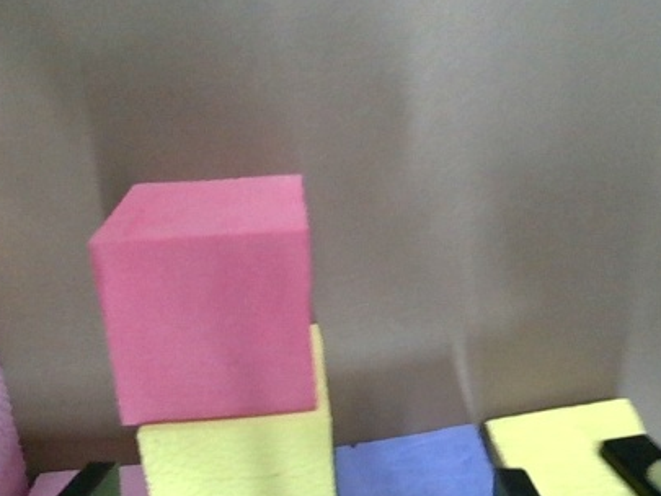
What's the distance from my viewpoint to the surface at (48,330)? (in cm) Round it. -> 24 cm
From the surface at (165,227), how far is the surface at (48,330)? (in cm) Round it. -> 10 cm
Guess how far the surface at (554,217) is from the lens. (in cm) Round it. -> 24 cm
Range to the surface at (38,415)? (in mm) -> 254 mm
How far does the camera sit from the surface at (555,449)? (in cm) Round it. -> 24 cm
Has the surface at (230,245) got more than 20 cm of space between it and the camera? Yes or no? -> no
